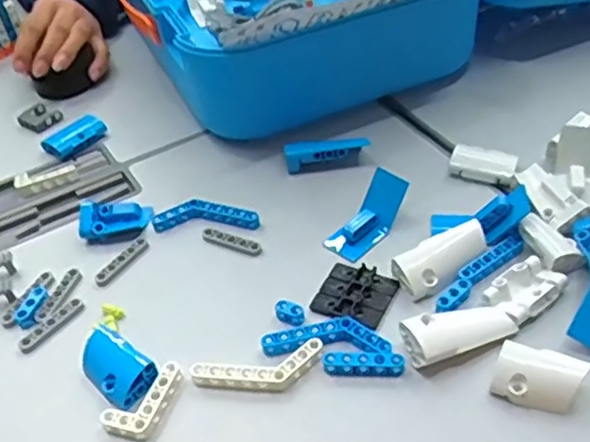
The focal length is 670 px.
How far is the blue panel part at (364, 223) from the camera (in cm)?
50.0
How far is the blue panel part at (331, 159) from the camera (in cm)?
54.5
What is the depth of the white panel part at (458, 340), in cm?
41.9
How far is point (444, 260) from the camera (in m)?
0.45
